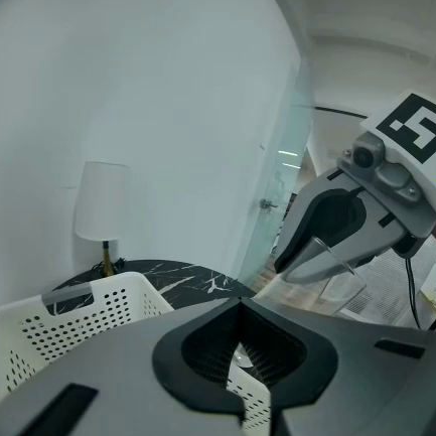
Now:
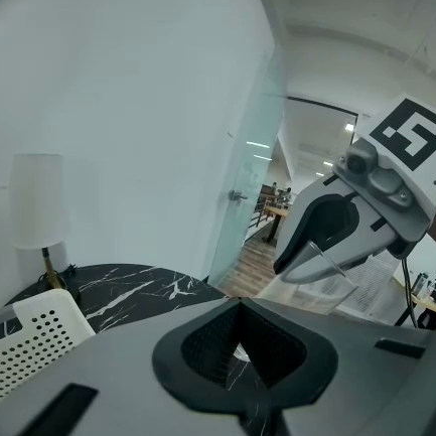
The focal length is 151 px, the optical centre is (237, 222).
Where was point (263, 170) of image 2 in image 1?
[292, 179]
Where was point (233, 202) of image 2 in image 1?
[264, 210]
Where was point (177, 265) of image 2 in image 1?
[213, 264]
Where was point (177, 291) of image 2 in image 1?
[214, 287]
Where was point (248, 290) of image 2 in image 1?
hidden
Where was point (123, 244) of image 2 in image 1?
[167, 243]
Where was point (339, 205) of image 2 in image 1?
moved
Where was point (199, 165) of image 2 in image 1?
[235, 176]
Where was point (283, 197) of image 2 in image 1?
hidden
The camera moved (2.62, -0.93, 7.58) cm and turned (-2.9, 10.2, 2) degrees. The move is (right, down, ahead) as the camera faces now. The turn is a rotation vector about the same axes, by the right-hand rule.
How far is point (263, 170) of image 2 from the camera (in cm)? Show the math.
In image 1: (292, 179)
Lens distortion: small
Without the rotation = (292, 179) rotated by (2.9, -10.2, -2) degrees = (262, 171)
Parallax in x = 262 - 263 = -1 px, too small to triangulate
Depth by eye ≈ 157.0 cm
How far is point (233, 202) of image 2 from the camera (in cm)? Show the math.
In image 1: (264, 210)
Lens distortion: small
Without the rotation = (264, 210) rotated by (2.9, -10.2, -2) degrees = (236, 202)
Parallax in x = 236 - 233 = 3 px, too small to triangulate
Depth by eye ≈ 116.9 cm
